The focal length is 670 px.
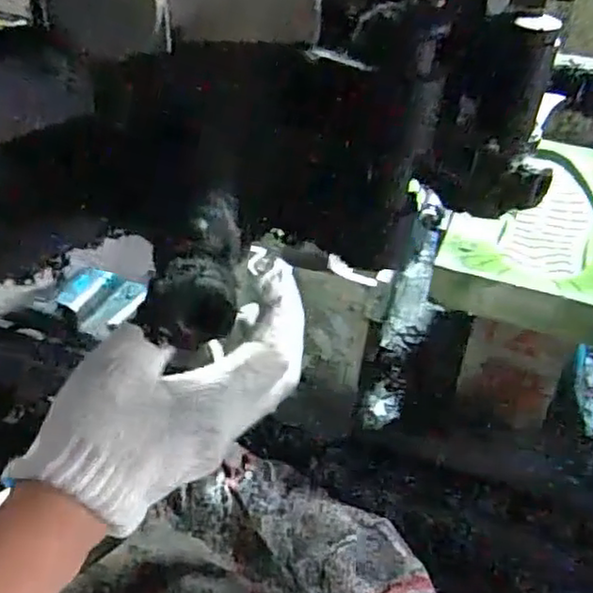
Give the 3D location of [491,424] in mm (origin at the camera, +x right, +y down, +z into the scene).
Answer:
(198, 131, 668)

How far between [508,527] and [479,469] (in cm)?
7.8

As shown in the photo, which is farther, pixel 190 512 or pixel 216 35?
pixel 190 512

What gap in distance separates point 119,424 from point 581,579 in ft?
1.93

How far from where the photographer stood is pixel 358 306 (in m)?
0.56

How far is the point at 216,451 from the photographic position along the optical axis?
1.069ft

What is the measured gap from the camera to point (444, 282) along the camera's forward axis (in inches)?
21.45

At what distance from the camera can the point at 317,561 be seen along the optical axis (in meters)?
0.65

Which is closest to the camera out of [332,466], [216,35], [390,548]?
[216,35]

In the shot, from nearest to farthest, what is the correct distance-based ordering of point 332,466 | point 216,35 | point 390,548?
1. point 216,35
2. point 390,548
3. point 332,466

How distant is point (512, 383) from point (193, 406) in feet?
1.43

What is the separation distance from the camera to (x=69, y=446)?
29.3cm

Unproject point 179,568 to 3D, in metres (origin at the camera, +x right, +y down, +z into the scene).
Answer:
(-0.140, 0.326, 0.785)

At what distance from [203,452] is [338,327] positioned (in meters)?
0.28

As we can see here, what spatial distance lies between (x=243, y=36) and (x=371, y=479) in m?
0.60

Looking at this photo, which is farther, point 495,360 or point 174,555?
point 174,555

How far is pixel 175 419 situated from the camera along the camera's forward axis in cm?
30.8

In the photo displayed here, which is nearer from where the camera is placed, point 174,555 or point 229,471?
point 229,471

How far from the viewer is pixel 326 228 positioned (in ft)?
0.73

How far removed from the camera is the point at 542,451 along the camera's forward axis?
648 millimetres

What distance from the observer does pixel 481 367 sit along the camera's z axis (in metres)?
0.67

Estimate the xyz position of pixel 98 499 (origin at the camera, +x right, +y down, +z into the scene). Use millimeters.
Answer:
(-88, 90, 293)

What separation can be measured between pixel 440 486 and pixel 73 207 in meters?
0.59
